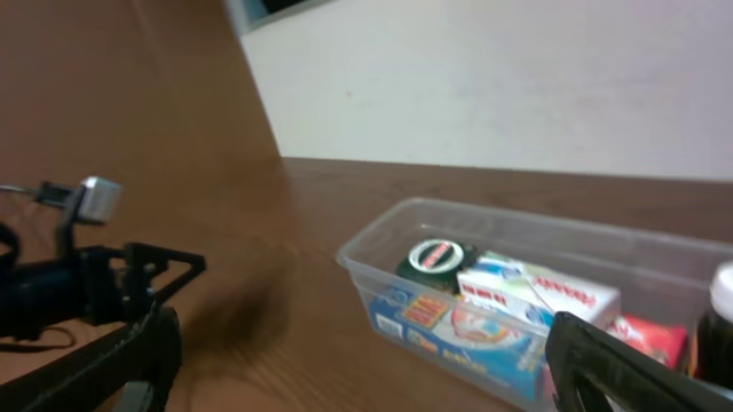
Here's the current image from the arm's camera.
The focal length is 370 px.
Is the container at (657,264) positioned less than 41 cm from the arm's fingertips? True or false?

True

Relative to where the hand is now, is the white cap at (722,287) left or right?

Right

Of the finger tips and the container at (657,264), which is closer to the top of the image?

The container at (657,264)

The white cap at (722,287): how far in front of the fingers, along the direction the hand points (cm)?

Approx. 10 cm

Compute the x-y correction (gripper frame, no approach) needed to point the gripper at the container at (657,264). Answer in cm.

Right: 22 cm, down: 9 cm

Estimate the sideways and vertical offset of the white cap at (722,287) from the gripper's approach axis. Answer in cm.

Right: 20 cm, down: 6 cm

